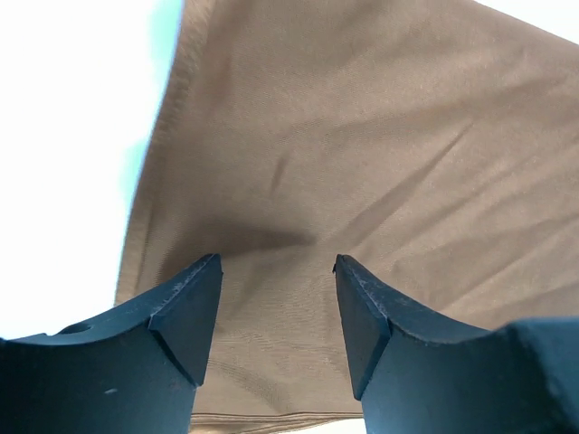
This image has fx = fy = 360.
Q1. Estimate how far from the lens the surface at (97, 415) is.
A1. ~64 mm.

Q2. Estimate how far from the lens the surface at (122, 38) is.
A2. ~113 mm.

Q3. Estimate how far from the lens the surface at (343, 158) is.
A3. ~154 mm.

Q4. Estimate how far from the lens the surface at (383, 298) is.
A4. ~96 mm.

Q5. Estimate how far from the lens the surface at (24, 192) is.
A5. ~123 mm.

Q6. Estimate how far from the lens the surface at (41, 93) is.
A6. ~113 mm.

